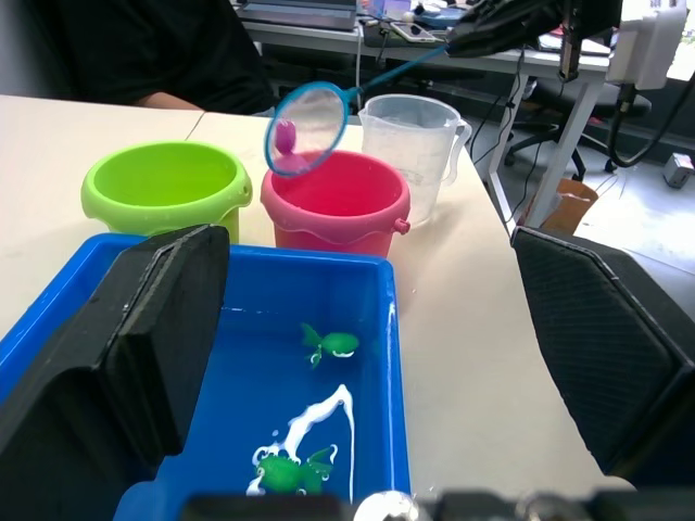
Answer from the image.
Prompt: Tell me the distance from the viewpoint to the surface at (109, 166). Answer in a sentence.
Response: In this image, the depth of the surface at (109, 166) is roughly 32.2cm.

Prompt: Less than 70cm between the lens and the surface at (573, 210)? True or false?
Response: false

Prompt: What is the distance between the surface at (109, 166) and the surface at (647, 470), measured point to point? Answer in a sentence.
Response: From the surface at (109, 166) to the surface at (647, 470) it is 36.0cm.

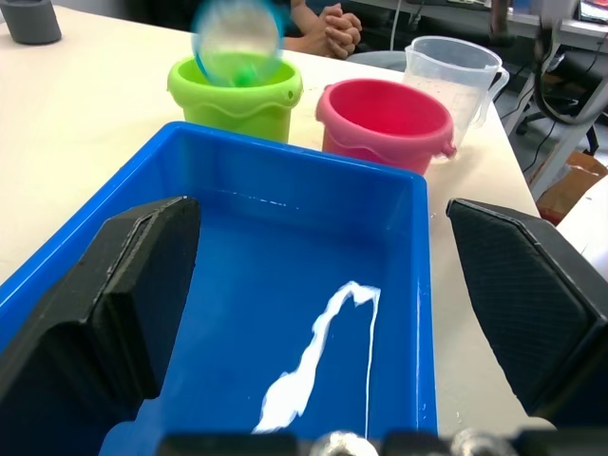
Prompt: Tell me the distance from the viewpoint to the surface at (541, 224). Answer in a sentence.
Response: In this image, the depth of the surface at (541, 224) is roughly 7.4cm.

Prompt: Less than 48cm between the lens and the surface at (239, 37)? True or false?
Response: true

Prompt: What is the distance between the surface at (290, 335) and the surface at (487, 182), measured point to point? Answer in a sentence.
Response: From the surface at (290, 335) to the surface at (487, 182) it is 31.5cm.

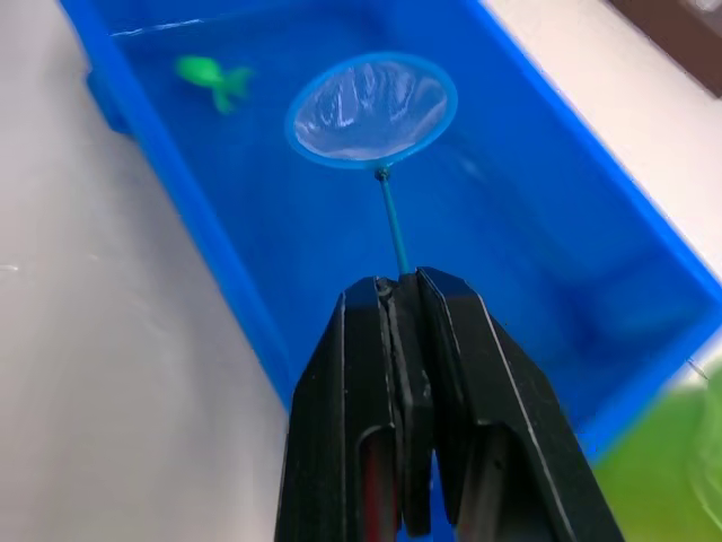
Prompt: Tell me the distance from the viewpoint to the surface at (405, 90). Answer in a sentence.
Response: In this image, the depth of the surface at (405, 90) is roughly 19.2cm.

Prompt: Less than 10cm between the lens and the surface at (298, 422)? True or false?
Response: true

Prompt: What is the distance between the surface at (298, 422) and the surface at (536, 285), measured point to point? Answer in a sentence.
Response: From the surface at (298, 422) to the surface at (536, 285) it is 23.4cm.

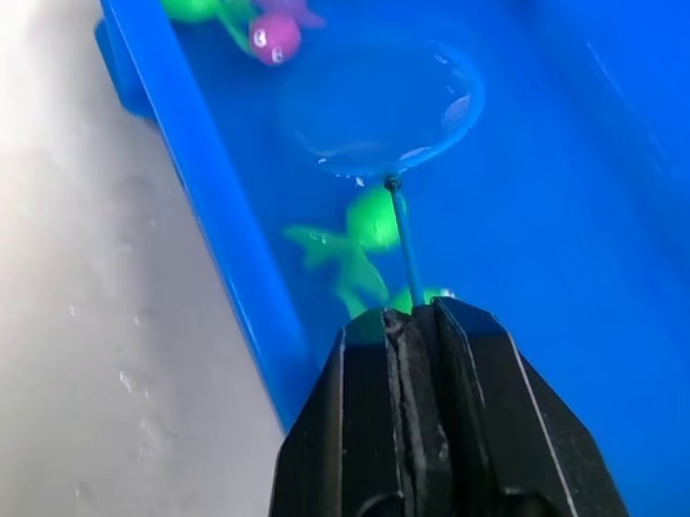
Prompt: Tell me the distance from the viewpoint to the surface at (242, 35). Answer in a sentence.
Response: In this image, the depth of the surface at (242, 35) is roughly 18.9cm.

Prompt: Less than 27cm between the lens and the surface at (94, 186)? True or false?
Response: true

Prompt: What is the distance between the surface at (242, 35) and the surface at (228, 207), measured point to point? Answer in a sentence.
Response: From the surface at (242, 35) to the surface at (228, 207) it is 10.4cm.

